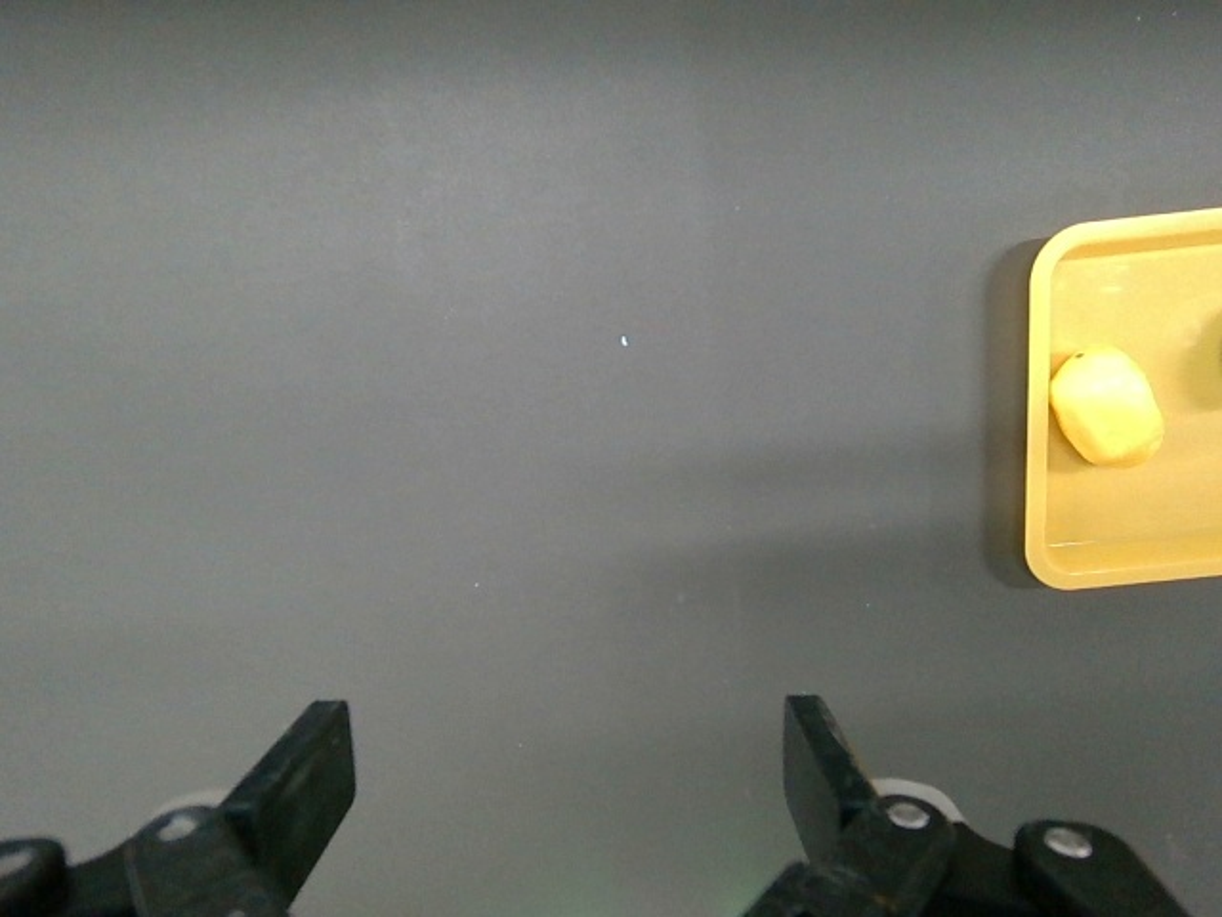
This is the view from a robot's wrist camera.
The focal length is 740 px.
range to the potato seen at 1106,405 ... 49.8cm.
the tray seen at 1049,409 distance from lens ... 54.2cm.
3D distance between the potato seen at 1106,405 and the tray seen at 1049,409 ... 4.6cm.
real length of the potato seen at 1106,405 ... 8.6cm.
